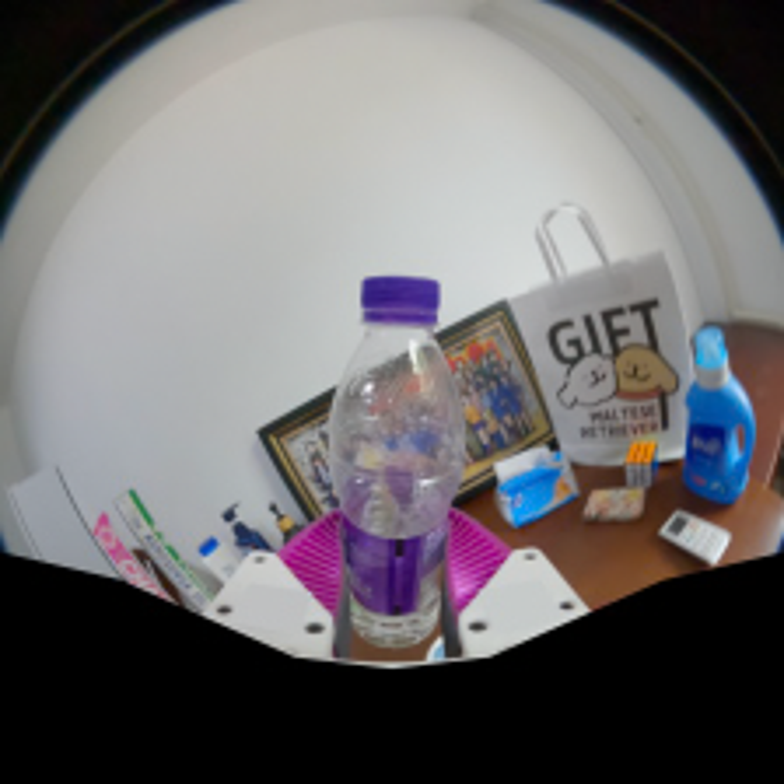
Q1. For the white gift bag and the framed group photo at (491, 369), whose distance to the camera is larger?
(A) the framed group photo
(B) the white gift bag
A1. A

